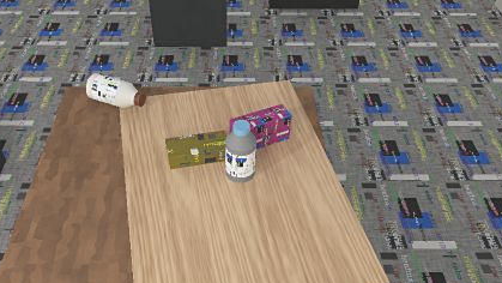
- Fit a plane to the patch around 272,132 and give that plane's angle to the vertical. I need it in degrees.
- ~0 deg
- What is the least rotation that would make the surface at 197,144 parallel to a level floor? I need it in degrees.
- ~0 deg
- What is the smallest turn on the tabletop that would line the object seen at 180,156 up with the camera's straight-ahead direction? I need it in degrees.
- ~73 deg
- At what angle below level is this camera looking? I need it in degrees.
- ~42 deg
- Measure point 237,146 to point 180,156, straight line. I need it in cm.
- ~12.9 cm
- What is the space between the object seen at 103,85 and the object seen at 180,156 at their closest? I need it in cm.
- ~13.5 cm
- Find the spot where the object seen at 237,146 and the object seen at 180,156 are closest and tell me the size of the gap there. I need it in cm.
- ~1.0 cm
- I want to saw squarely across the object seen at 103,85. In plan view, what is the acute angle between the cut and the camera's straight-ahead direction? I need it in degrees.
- ~22 deg
